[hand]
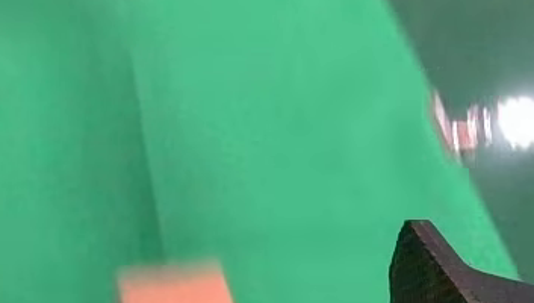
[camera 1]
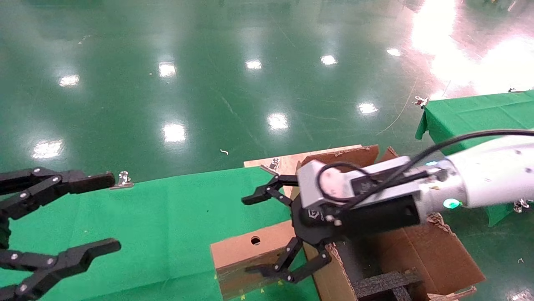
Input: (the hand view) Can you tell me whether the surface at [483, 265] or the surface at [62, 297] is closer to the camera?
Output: Between the surface at [483, 265] and the surface at [62, 297], the one more in the foreground is the surface at [62, 297].
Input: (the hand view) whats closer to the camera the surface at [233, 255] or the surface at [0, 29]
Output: Depth-wise, of the surface at [233, 255] and the surface at [0, 29], the nearer is the surface at [233, 255].
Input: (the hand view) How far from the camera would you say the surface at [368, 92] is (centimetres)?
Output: The camera sees the surface at [368, 92] at a depth of 75.3 centimetres.
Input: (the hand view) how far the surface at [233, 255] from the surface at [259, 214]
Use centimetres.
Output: The estimated distance from the surface at [259, 214] to the surface at [233, 255] is 5.1 centimetres.
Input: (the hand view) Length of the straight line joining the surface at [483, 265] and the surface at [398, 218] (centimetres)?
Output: The 3D distance between the surface at [483, 265] and the surface at [398, 218] comes to 8.5 centimetres.
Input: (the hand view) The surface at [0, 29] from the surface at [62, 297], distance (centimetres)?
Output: A string stretched from the surface at [0, 29] to the surface at [62, 297] would measure 32.4 centimetres.
